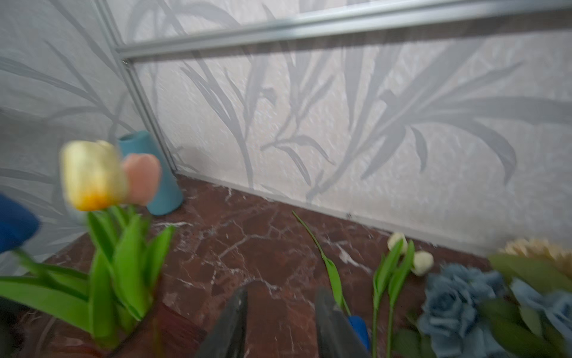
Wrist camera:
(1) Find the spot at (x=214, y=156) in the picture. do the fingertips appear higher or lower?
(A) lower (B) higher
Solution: A
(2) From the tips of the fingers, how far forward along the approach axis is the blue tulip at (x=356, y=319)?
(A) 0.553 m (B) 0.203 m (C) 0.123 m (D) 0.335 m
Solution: C
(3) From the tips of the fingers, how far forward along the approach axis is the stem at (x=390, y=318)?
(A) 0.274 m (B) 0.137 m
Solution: B
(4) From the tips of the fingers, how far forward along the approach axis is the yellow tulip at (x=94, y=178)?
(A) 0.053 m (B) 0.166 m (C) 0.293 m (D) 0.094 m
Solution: A
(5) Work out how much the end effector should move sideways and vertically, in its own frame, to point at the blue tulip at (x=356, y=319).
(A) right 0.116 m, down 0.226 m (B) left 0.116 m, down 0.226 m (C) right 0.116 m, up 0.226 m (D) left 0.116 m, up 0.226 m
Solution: A
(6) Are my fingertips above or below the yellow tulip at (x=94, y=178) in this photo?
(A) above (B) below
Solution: B
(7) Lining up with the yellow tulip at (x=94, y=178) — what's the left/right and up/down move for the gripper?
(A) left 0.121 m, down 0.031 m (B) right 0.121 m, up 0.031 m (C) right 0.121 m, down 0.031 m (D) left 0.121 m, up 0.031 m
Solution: D
